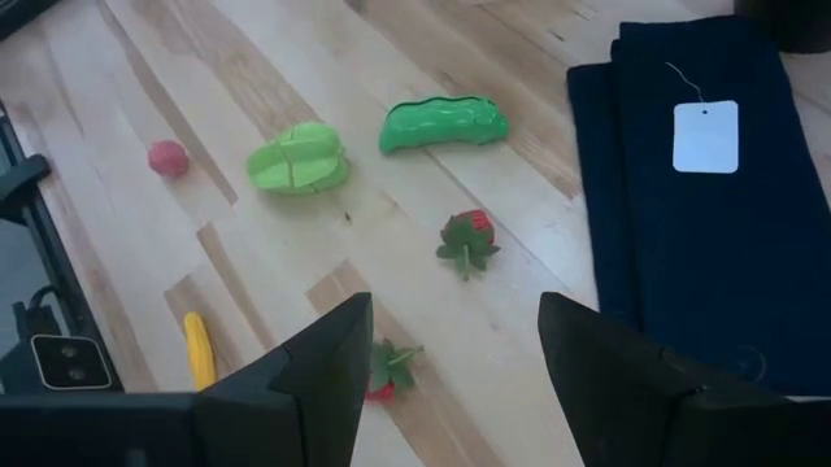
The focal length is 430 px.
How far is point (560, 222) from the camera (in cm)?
27.8
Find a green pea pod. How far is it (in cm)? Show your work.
Position in the image: (438, 125)
Edges: (381, 128), (504, 116)
Apparent size = sqrt((504 - 381)^2 + (128 - 116)^2) = 124 px
Physical size: about 8.7 cm
Depth = focal length * physical size / apparent size = 430 * 8.7 / 124 = 30.2 cm
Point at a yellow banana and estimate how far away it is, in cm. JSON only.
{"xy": [198, 349], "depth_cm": 28.3}
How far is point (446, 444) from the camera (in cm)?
24.6
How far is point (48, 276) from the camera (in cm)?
34.0
